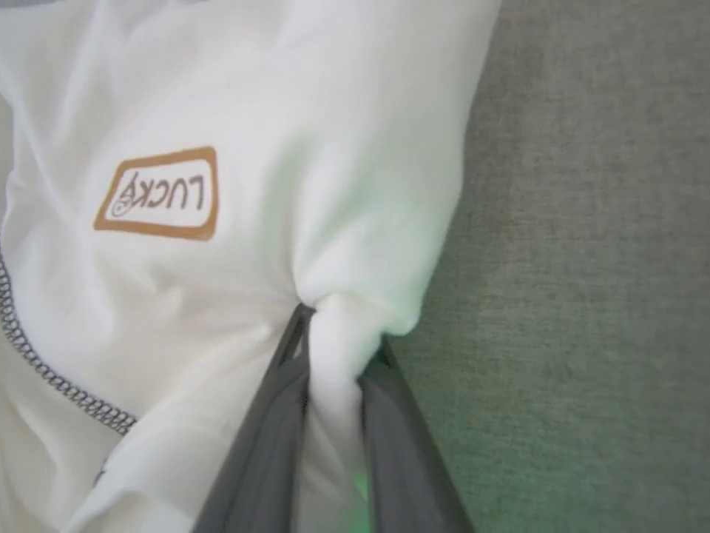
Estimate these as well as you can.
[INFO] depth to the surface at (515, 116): 11.1 centimetres
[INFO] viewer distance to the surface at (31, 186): 12.1 centimetres
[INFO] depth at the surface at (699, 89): 10.2 centimetres
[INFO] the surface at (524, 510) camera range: 9.5 centimetres
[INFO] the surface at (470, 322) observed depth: 10.4 centimetres
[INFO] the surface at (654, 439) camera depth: 9.1 centimetres
